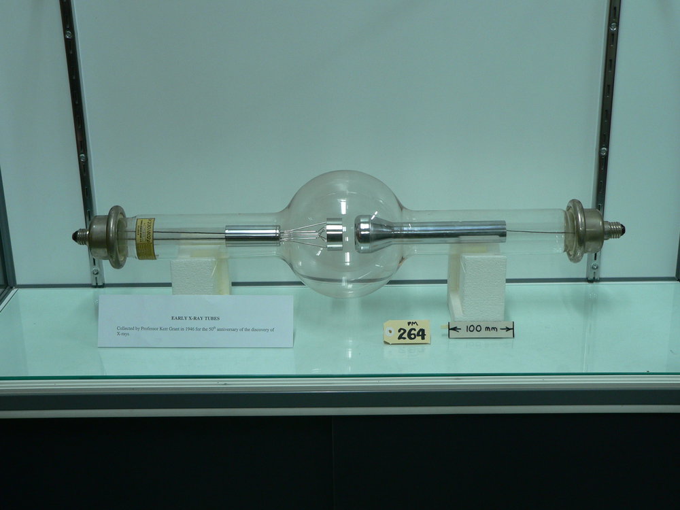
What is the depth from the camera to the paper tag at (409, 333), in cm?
153.9
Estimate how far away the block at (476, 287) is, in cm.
159.8
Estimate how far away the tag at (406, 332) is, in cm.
153.9
